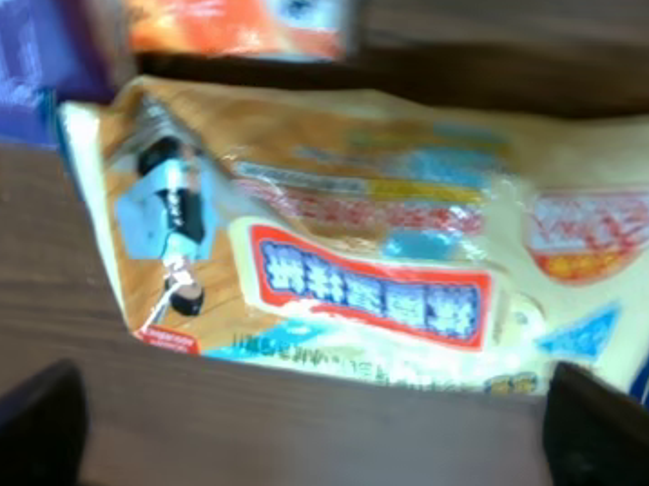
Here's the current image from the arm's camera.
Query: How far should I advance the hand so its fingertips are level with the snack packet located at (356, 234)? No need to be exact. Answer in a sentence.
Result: The gripper's remaining advance to be level with the snack packet located at (356, 234) is 10 centimeters.
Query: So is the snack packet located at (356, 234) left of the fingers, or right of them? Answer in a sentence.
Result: From the hand's current position, the snack packet located at (356, 234) is to the right.
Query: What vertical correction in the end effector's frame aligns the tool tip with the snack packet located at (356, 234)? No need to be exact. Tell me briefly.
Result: Go 3 centimeters down.
